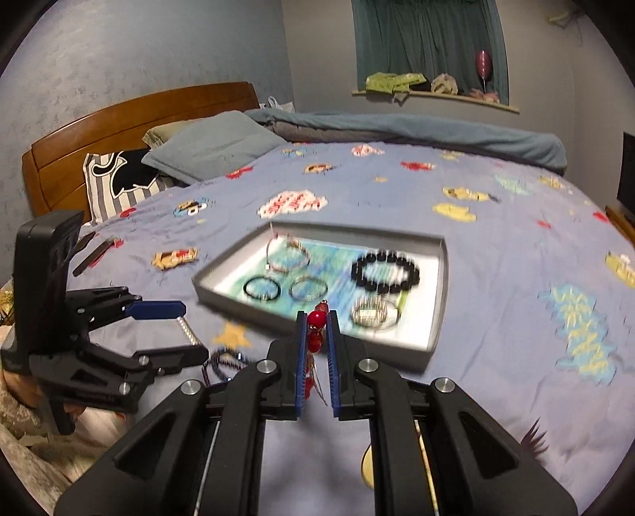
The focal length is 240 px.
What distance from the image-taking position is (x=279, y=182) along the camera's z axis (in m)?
0.721

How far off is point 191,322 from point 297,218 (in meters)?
0.300

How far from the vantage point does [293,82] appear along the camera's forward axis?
6.888 ft

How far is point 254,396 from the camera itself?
0.065 metres

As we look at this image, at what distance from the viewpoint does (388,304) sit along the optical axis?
0.262 m

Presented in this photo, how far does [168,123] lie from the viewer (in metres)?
1.034

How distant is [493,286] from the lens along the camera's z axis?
24.9 cm

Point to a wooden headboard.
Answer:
(119, 119)

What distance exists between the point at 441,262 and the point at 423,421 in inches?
10.34

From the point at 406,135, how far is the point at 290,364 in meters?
1.244

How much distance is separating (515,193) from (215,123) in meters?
1.334

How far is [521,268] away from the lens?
0.263m

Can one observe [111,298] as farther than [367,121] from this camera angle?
No

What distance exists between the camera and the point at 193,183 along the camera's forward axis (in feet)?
2.713

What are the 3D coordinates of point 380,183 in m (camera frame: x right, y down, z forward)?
(0.178, -0.207, 0.619)

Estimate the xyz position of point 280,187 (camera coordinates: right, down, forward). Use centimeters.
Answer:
(-9.5, -20.9, 67.8)

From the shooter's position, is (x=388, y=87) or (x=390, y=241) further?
(x=388, y=87)

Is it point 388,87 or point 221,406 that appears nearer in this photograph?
point 221,406

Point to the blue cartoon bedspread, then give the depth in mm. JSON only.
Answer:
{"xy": [516, 222], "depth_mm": 370}
